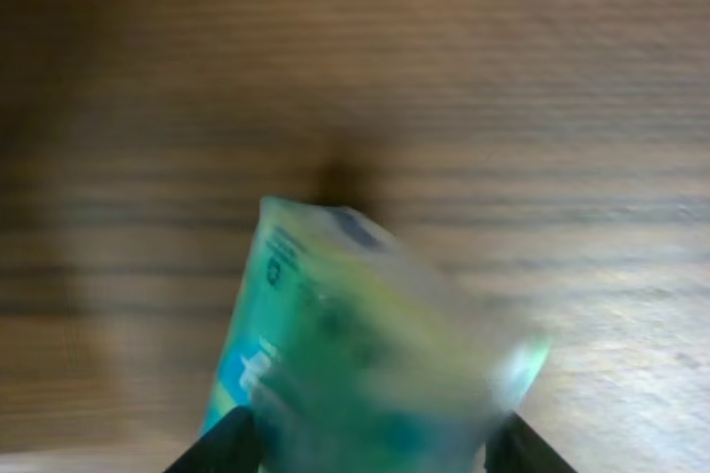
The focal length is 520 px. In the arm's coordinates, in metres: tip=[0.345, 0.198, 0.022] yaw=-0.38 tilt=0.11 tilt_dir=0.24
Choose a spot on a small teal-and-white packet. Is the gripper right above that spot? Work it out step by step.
Small teal-and-white packet: pixel (369, 379)
Going straight down, the gripper lands at: (364, 436)
Gap right in the picture ≈ 0.000 m
Gap up in the picture ≈ 0.017 m
Picture right, in the arm's axes = (cos(yaw), sin(yaw)) = (cos(-0.38), sin(-0.38)) = (0.929, -0.371)
Picture up, in the arm's axes = (-sin(yaw), cos(yaw)) = (0.371, 0.929)
Move = gap right · picture right + gap up · picture up = 0.000 · (0.929, -0.371) + 0.017 · (0.371, 0.929) = (0.006, 0.016) m
New position = tip + move = (0.345, 0.198) + (0.006, 0.016) = (0.351, 0.214) m
Distance to move = √(0.006² + 0.016²) = 0.017 m
Lined up (within 0.02 m)? 0.017 < 0.02, so yes
